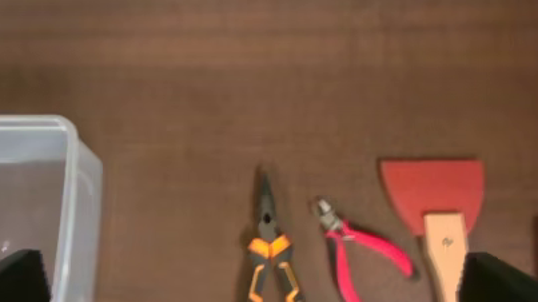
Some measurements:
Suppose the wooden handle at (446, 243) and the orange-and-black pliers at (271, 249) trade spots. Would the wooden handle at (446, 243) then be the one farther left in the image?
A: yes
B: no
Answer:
A
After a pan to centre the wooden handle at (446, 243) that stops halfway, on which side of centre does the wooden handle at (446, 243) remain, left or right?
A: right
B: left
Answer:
A
